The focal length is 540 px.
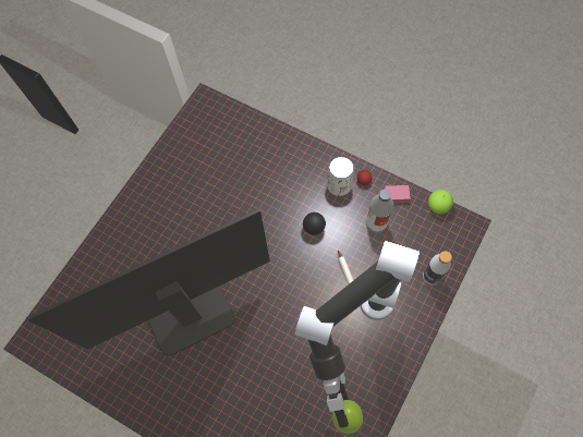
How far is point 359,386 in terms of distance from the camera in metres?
1.41

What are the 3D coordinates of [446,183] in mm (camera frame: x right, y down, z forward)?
(761, -169, 2682)

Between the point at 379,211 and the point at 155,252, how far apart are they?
0.65 m

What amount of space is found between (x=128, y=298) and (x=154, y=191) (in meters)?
0.53

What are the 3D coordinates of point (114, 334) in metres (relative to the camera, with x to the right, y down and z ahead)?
(-0.443, 0.290, 1.349)

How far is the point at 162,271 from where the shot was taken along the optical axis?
3.843 feet

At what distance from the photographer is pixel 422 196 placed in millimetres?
1628

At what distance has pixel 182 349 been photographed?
1451 millimetres

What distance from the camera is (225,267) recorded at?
132.0 cm

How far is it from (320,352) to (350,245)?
0.45 m

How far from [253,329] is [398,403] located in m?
0.43

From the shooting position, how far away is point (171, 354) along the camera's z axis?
1446 millimetres

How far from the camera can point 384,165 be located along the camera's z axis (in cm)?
273.3

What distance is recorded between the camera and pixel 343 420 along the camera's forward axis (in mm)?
1210

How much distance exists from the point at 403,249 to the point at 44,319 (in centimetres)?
75.2

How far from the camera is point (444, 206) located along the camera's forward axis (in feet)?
5.09

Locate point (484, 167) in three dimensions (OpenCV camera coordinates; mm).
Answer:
(957, -252, 2714)
